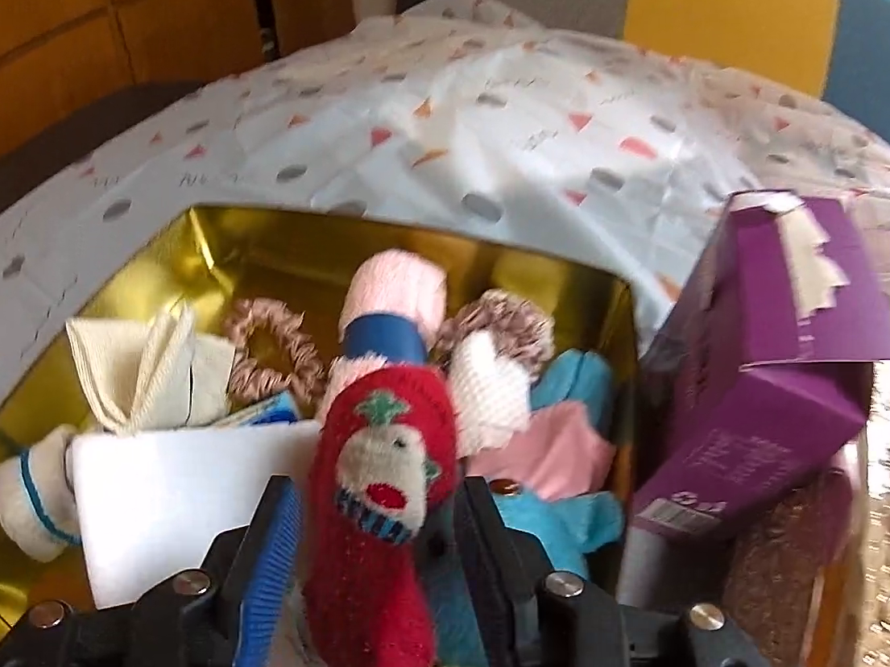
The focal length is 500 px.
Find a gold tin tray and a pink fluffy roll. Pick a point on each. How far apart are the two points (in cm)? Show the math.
Gold tin tray: at (263, 242), depth ≈ 31.6 cm
Pink fluffy roll: at (393, 283), depth ≈ 24.1 cm
Gap in the image plane ≈ 9.1 cm
Depth gap = 31.6 - 24.1 = 7.5 cm
Straight-line distance = √(gap in the image plane² + depth gap²) = √(9.1² + 7.5²) = 11.8 cm
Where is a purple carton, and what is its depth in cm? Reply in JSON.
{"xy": [778, 329], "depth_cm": 11.1}
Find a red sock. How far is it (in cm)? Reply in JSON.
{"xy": [384, 464], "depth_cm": 13.7}
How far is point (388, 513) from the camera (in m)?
0.128
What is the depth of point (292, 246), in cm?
30.9
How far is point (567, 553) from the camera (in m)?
0.142
